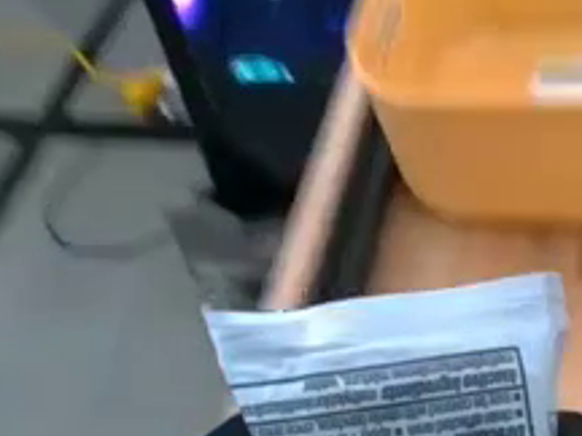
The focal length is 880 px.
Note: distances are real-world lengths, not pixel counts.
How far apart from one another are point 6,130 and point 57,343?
2.006ft

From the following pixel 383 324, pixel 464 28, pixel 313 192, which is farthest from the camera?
pixel 464 28

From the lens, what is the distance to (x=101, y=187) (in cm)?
170.6

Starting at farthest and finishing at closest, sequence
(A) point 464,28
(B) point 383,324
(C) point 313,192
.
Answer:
(A) point 464,28 > (C) point 313,192 > (B) point 383,324

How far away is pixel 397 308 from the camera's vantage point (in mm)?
96

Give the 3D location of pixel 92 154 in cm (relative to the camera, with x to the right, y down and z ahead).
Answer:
(-39.0, -12.1, 177.3)

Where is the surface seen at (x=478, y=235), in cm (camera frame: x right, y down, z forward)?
(7.7, 0.8, 35.6)

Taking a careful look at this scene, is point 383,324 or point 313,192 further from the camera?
point 313,192

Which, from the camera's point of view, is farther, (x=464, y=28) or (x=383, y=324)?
(x=464, y=28)

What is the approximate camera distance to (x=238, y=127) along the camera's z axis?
1253 mm

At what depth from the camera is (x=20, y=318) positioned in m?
1.52

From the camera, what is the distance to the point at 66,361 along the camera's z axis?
4.706 ft

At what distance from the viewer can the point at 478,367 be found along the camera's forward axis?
0.09 metres

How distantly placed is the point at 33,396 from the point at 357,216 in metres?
1.16

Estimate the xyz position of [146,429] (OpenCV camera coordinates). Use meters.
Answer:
(-0.217, 0.322, 1.308)

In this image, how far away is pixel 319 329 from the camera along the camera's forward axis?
3.77 inches

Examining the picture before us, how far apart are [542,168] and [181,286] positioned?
47.62 inches

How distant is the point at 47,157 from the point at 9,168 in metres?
0.08

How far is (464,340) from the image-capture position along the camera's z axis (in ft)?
0.31

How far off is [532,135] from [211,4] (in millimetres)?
863

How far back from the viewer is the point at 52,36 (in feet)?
6.84
